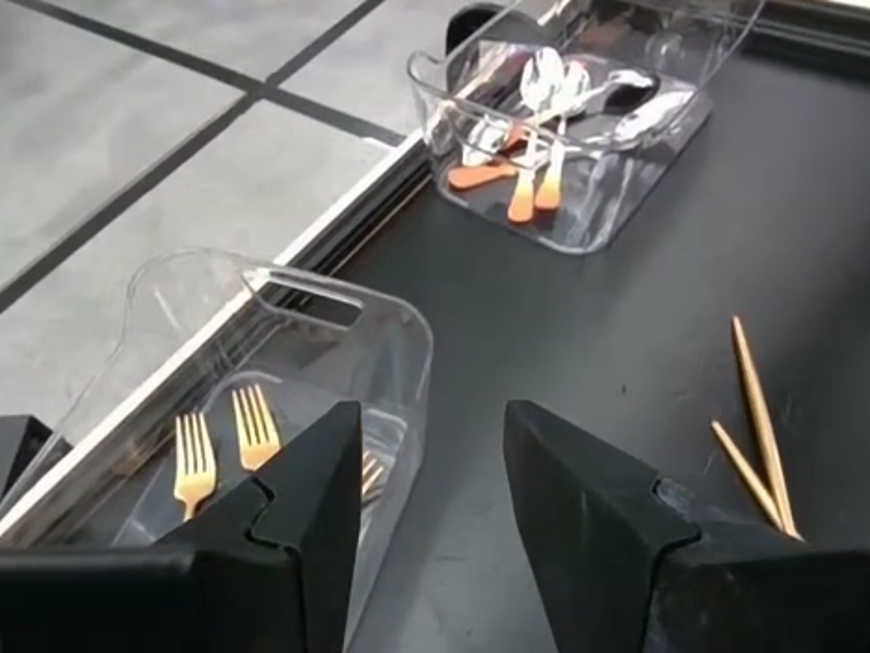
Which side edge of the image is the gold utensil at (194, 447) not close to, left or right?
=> Right.
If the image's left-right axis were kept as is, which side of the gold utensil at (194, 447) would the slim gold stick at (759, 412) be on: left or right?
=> Right.
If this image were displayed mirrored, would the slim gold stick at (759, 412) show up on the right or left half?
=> Left.
